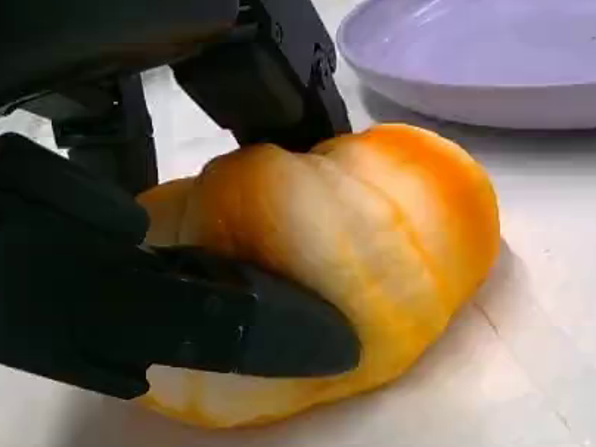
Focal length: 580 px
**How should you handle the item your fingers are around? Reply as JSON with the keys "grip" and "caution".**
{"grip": "gentle but steady", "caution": "avoid squeezing hard, as it may be soft and could get squashed or dented"}

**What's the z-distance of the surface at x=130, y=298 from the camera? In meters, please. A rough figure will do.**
Roughly 0.09 m.

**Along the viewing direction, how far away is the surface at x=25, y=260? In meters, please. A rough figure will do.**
Roughly 0.08 m.

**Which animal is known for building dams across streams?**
The beaver

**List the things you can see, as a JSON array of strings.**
["black robotic gripper fingers", "golden-brown bread roll", "light purple plate or dish", "whitish table surface"]

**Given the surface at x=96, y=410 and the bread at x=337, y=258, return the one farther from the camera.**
The surface at x=96, y=410.

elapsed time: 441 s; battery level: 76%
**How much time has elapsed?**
441 s

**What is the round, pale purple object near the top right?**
A plate or shallow dish

